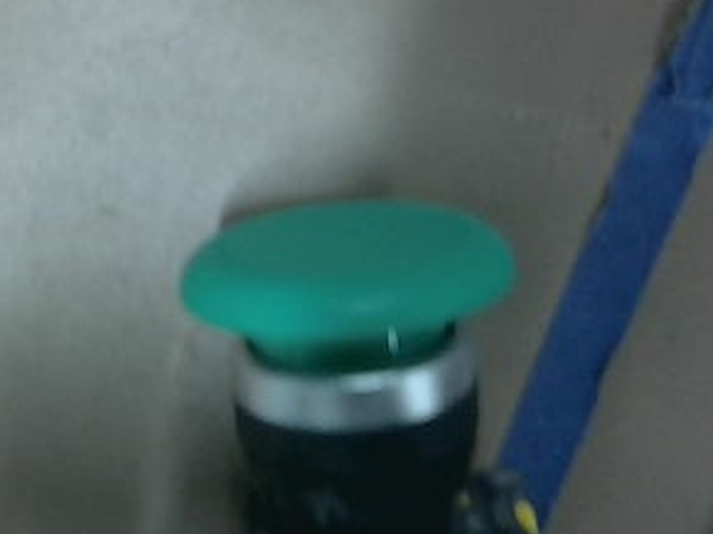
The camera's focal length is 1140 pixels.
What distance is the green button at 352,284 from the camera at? 12.2 cm
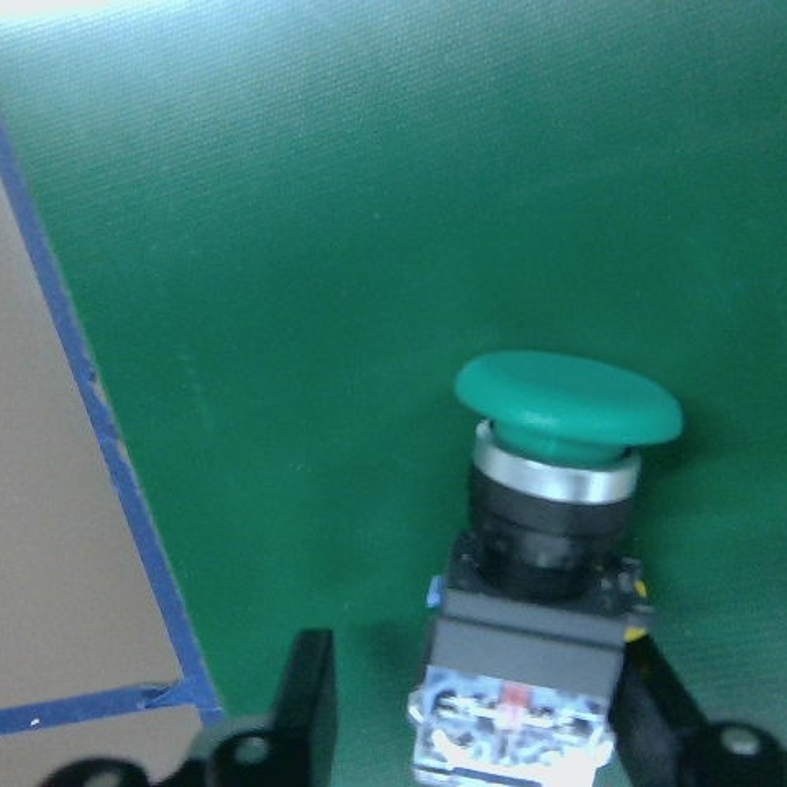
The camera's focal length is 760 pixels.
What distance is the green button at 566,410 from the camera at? 12.8 cm
